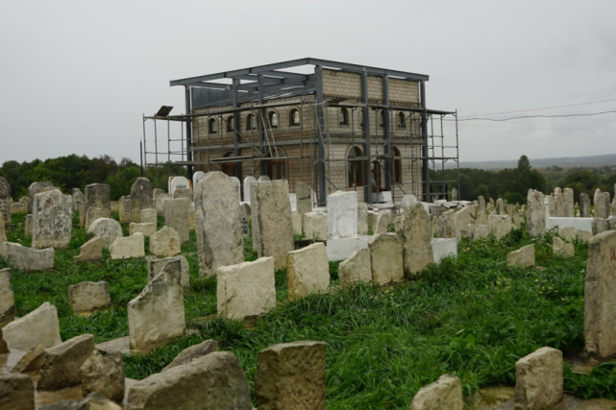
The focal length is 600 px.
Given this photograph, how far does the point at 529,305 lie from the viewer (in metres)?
7.00

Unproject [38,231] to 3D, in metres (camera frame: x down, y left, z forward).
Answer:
(0.61, 6.15, 13.74)

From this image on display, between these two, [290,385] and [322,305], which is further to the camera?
[322,305]

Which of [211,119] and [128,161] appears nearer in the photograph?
[211,119]

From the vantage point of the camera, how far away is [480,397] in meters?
4.75

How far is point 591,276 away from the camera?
206 inches

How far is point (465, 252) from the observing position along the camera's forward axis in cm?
1185

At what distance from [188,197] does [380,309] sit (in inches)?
471

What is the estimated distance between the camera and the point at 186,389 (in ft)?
7.88

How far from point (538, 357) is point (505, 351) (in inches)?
39.4

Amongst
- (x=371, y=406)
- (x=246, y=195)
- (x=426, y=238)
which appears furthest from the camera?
(x=246, y=195)

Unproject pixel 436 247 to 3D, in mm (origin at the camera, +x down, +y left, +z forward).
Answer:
(753, -2313, 10850)

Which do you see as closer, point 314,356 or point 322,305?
point 314,356

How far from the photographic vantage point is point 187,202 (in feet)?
54.8

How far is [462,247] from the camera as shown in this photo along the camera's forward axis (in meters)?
12.8

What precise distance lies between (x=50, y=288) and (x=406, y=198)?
1911cm

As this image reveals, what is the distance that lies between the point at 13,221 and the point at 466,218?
15.2 m

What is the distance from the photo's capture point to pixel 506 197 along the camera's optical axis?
43607 millimetres

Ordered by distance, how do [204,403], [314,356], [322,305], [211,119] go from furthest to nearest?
[211,119] > [322,305] > [314,356] > [204,403]

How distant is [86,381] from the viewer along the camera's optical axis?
3.38m

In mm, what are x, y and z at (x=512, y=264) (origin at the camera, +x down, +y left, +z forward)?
(978, -3384, 10005)

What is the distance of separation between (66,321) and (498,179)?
58.6m

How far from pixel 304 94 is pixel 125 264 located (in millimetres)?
19459
